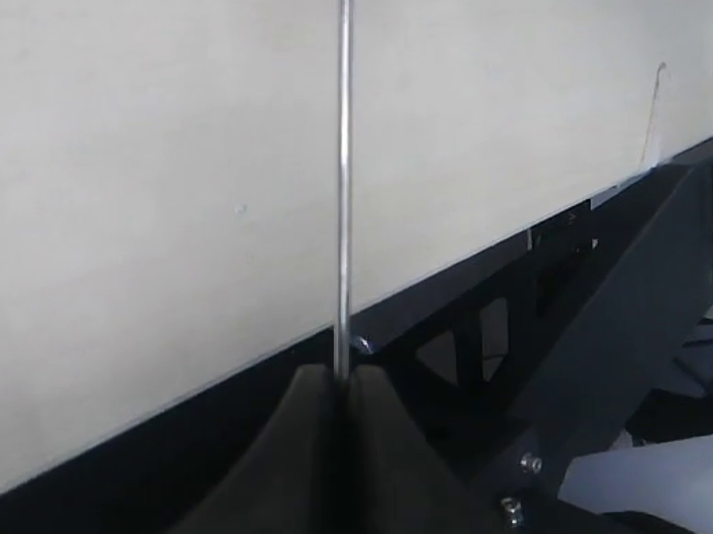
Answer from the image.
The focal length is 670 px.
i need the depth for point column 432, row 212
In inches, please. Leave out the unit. 10.9
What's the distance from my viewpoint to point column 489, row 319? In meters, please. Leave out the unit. 0.509
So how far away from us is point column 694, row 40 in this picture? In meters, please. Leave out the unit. 0.464
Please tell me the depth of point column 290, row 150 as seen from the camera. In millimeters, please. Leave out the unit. 221
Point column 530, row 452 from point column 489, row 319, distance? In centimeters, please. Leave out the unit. 21.8
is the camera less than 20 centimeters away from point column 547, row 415 no
